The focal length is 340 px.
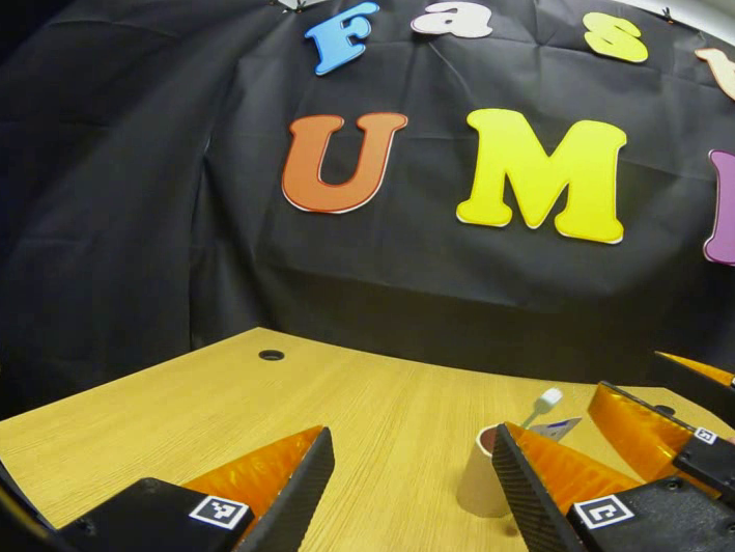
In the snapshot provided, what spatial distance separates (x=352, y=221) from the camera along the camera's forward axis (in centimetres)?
71.0

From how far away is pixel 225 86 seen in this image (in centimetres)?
69.9

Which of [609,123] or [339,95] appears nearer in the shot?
[609,123]

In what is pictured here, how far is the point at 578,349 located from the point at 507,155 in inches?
19.28

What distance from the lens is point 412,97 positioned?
0.673 metres

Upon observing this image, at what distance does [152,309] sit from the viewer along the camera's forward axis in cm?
66.4

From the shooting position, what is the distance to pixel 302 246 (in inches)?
29.29

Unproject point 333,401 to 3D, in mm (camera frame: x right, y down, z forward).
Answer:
(-57, 213, 469)

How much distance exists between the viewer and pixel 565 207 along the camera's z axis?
56.4 cm

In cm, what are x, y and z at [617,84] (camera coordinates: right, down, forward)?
(56.2, -54.9, 49.4)

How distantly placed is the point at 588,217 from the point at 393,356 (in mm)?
533

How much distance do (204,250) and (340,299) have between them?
38.7cm

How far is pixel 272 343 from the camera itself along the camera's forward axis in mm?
679

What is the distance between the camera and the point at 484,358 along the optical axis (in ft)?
2.101

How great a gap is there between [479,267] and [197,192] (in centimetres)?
69.9

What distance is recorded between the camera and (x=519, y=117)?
0.585m

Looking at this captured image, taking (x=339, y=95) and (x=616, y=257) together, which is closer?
(x=616, y=257)

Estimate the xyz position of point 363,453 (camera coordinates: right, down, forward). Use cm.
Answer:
(-1.3, 23.8, 34.2)

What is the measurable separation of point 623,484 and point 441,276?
605 mm

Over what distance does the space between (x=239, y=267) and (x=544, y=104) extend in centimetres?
83.6
